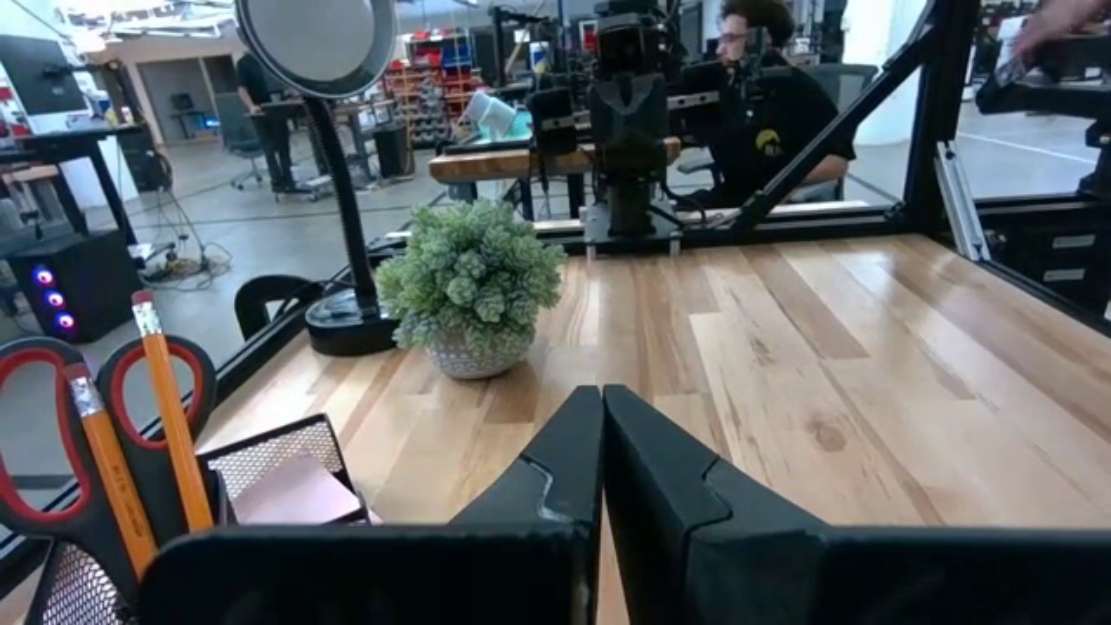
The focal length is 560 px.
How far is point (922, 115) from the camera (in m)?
0.643
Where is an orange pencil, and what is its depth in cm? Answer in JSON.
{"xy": [176, 426], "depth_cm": 21.1}
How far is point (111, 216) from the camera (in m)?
3.585
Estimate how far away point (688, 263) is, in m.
0.680
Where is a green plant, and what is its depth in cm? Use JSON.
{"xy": [469, 287], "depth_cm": 39.7}
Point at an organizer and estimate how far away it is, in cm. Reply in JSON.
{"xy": [72, 575], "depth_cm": 25.2}
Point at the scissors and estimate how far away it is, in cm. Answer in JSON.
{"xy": [82, 526], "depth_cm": 19.9}
